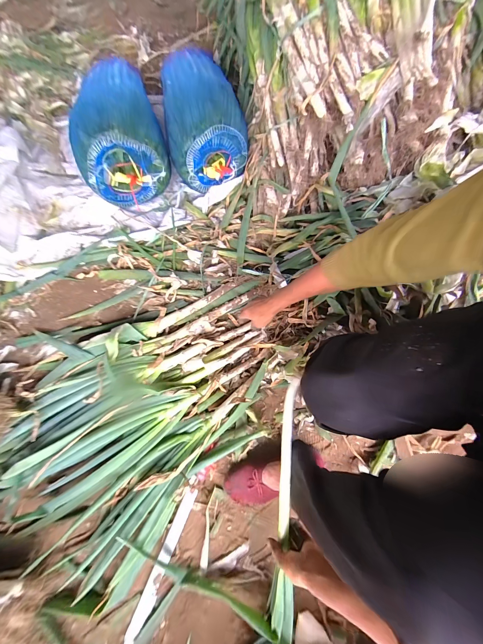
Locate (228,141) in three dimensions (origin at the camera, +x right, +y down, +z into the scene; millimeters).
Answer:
(-41, -566, 733)

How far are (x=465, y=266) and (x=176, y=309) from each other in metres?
0.663

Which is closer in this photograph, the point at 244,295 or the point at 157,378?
the point at 157,378

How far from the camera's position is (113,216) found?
84.5cm

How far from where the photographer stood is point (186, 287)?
2.535 ft

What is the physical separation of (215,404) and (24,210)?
972 mm

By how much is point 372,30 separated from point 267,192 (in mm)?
449

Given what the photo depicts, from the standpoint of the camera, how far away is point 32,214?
848mm

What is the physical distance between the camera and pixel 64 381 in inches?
25.00

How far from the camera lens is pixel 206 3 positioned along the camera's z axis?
148.6 centimetres

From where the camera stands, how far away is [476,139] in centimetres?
61.6

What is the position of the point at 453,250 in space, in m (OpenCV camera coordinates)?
(0.219, -0.074, 0.242)

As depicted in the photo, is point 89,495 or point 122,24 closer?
point 89,495

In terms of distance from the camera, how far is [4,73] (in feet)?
3.420

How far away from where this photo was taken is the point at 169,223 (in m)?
0.802

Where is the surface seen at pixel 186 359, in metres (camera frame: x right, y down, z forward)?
(-0.160, 0.107, 0.674)

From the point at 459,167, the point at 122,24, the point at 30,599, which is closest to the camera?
the point at 30,599

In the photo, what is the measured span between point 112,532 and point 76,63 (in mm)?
1929

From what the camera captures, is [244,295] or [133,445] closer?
[133,445]

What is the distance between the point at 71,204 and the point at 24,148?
1.016 feet

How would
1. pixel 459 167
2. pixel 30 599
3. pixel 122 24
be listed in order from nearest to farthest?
pixel 30 599 → pixel 459 167 → pixel 122 24

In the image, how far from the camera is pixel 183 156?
2.445 feet

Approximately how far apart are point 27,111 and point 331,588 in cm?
182.6
